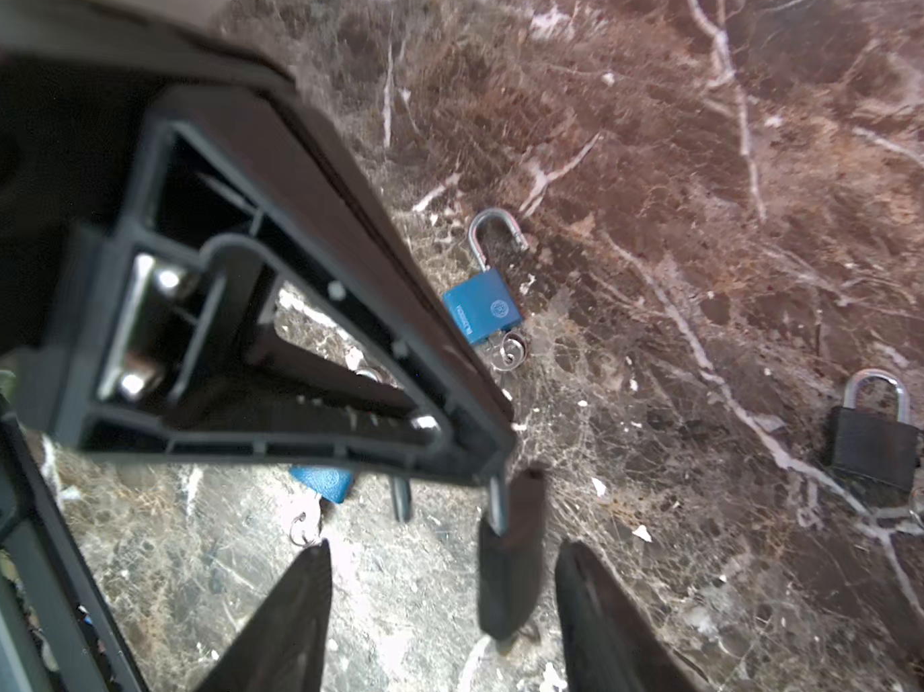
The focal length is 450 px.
Prompt: From the viewpoint of someone standing in front of the camera but facing away from the lens, on which side, right or left, does the blue padlock @ x=479, y=303 sit relative to the dark padlock @ x=874, y=443?
[A] left [B] right
Response: [A] left

Prompt: Would the blue padlock @ x=479, y=303 have to move rightward in the image to sit directly above or below the dark padlock @ x=874, y=443?
[A] no [B] yes
Response: [B] yes

